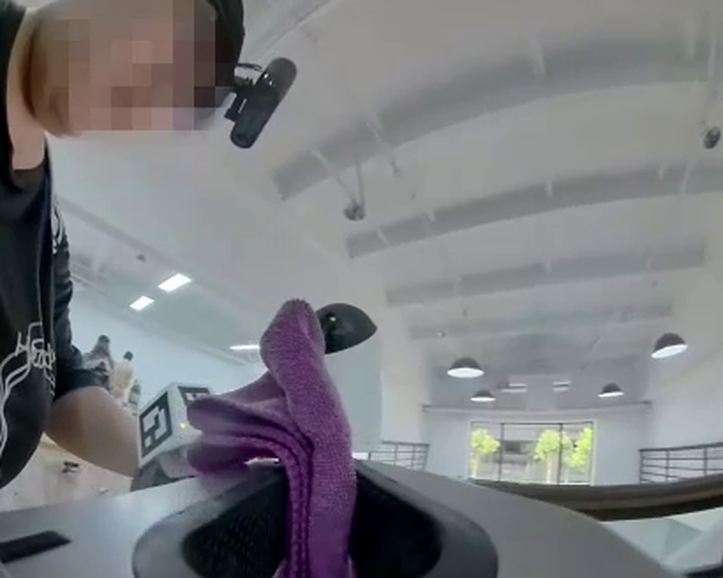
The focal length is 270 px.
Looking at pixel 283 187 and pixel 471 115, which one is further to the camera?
pixel 283 187

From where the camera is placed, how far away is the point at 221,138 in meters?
2.452

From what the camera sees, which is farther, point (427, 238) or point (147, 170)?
point (427, 238)

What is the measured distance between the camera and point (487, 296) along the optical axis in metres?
4.822

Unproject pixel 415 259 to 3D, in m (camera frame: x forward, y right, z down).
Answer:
(4.537, 0.906, -0.497)

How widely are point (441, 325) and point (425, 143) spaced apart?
4.028 meters

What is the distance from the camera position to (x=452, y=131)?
8.169 feet

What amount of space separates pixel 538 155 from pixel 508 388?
5.511m

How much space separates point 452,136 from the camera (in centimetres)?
256.4

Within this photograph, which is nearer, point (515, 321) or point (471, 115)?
point (471, 115)

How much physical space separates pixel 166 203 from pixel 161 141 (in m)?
0.653

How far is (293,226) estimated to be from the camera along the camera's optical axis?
3.567 m

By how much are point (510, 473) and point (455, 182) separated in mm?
7467

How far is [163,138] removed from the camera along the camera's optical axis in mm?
2110

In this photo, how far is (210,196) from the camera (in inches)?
102.36

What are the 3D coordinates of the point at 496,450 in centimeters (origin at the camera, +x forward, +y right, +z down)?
(631.0, 392.8, 432.2)

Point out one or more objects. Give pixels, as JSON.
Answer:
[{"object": "cloth", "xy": [304, 453]}]

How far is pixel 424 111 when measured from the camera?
8.004 ft
